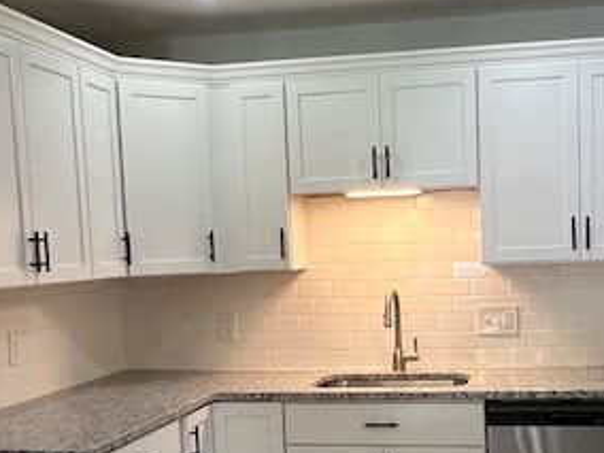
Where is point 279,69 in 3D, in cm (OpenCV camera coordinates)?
(-9, -66, 381)

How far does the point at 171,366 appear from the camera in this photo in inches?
168

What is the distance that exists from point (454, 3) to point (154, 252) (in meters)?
1.62

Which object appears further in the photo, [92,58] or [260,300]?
[260,300]

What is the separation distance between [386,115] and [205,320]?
1.33 metres

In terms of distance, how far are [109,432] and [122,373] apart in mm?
1491

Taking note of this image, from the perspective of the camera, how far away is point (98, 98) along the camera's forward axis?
140 inches

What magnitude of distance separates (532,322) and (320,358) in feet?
3.26

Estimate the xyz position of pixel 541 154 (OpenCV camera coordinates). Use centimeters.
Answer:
(98, -29, 355)

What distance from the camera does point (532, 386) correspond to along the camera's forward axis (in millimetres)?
3307

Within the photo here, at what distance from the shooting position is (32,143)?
3.10 m

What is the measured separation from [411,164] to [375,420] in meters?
1.07

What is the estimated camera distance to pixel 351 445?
11.1 feet

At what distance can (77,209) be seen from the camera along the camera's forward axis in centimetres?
334

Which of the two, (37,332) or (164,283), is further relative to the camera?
(164,283)

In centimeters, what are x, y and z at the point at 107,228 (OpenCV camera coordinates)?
(-76, 2, 352)

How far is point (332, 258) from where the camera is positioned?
4046mm

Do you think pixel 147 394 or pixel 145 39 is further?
pixel 145 39

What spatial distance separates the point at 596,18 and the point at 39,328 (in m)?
2.68

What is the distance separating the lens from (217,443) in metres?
3.52

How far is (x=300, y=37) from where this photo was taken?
410 centimetres
